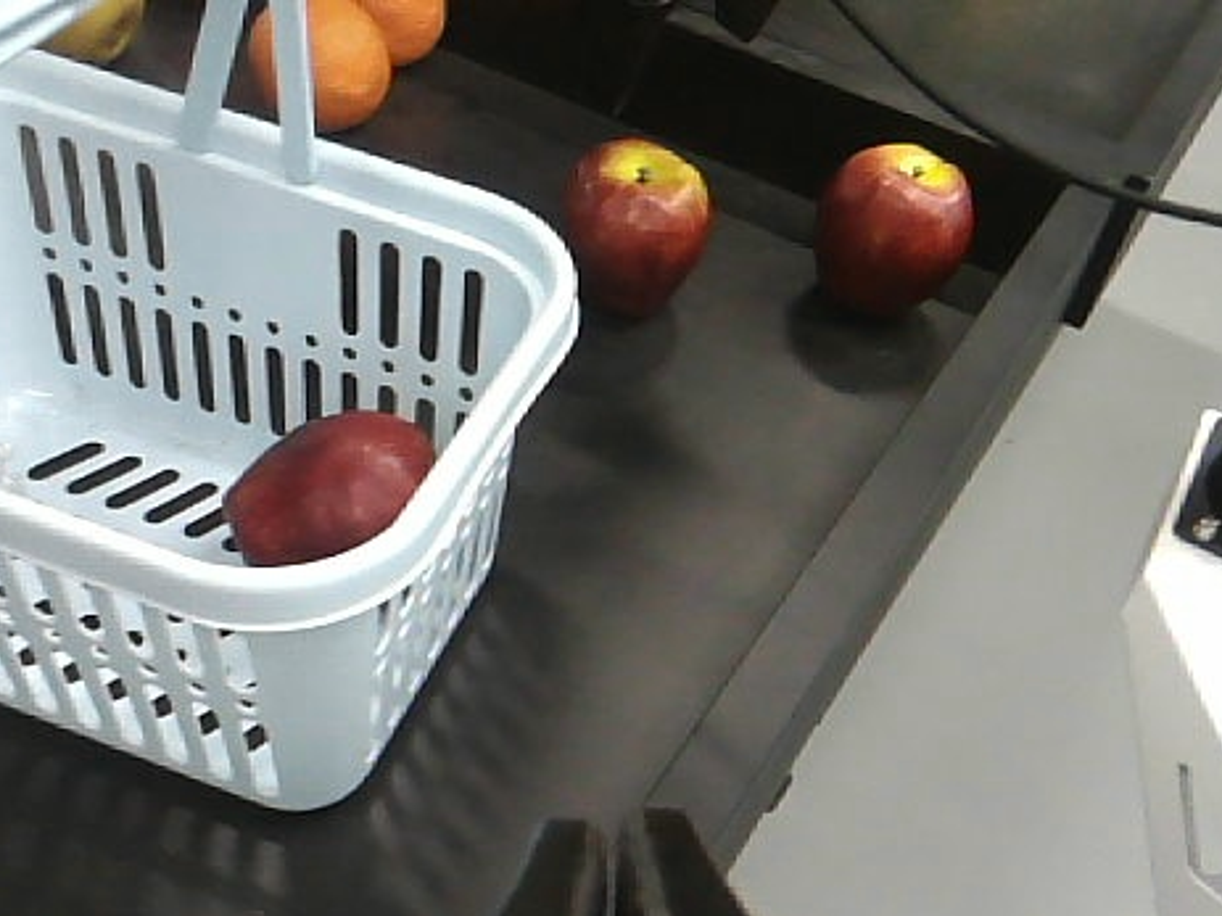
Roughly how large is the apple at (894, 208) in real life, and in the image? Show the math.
Real size ≈ 8.3 cm
Opposite edges: (894, 143), (894, 315)
Size in pixels = 315 - 143 = 172 px
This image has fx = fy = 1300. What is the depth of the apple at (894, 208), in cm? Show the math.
Depth = focal length * real size / size in pixels = 1300 * 8.3 / 172 = 62.7 cm
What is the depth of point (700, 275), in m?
0.702
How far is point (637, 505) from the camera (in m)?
0.580
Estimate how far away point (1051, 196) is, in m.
0.693
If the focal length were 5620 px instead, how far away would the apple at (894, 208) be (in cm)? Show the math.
Depth = focal length * real size / size in pixels = 5620 * 8.3 / 172 = 271.2 cm
